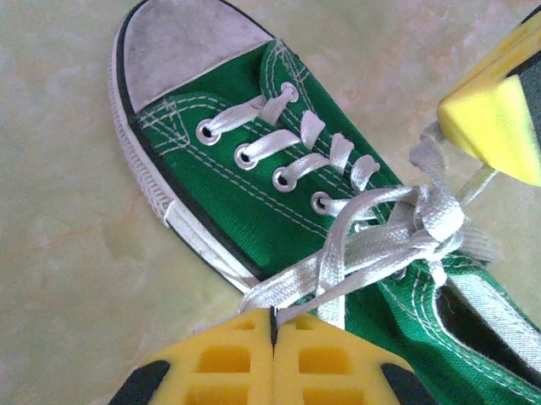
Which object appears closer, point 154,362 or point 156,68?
point 154,362

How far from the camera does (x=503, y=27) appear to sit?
0.252 metres

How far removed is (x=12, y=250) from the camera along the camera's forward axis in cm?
12.6

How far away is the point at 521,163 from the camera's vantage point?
95mm

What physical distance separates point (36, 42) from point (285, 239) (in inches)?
5.84

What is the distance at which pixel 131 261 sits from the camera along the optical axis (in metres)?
0.136

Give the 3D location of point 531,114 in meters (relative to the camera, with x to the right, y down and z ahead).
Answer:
(0.067, -0.023, 0.086)

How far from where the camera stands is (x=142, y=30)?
5.13 inches

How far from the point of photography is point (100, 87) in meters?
0.156

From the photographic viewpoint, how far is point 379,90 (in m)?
0.199

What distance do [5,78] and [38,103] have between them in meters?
0.018

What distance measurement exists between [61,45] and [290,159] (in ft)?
0.412

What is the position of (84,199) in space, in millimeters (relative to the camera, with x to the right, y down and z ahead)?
(-77, -1, 138)

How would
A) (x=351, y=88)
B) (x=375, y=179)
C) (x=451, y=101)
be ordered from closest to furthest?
(x=451, y=101)
(x=375, y=179)
(x=351, y=88)

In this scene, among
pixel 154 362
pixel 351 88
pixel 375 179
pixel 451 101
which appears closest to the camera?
pixel 154 362

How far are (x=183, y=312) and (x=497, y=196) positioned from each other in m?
0.187

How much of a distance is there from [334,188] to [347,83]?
0.314 feet

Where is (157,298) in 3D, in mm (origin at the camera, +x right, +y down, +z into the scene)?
(-45, 39, 134)

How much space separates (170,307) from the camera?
0.134m

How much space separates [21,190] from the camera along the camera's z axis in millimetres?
133

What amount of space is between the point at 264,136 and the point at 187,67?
0.136 feet

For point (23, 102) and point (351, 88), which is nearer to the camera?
point (23, 102)

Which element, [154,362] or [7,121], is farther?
[7,121]
